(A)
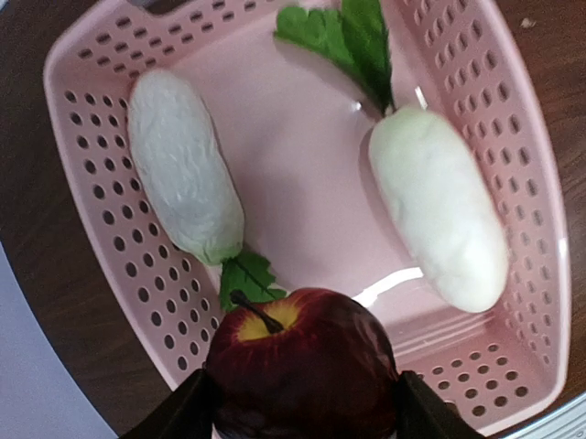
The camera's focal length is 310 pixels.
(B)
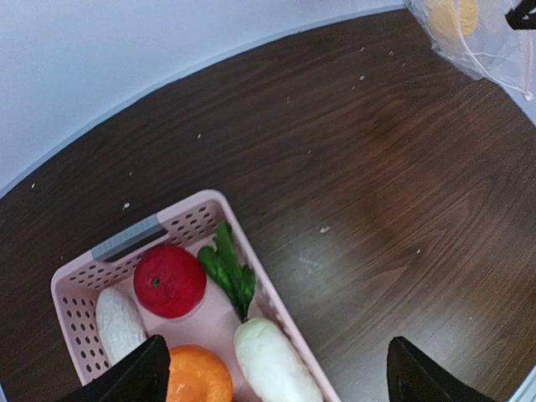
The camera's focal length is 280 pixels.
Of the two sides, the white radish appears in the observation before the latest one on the right.
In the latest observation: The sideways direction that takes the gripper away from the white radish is right.
